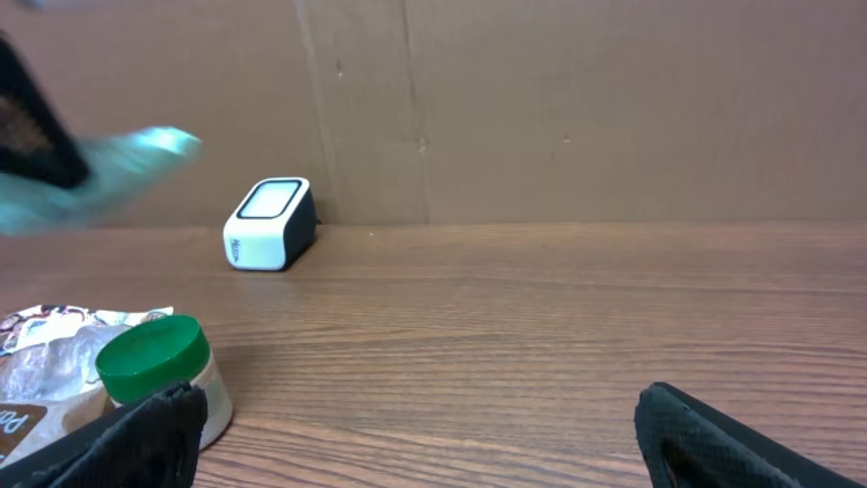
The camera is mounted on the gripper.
Sideways move to line up with the green-lidded jar, please.
(A) 18.4 centimetres to the left
(B) 18.4 centimetres to the right

(A) 18.4 centimetres to the left

How far forward until the jaws are level with the green-lidded jar?
(A) 16.3 centimetres
(B) 11.4 centimetres
(C) 33.1 centimetres
(D) 23.2 centimetres

(A) 16.3 centimetres

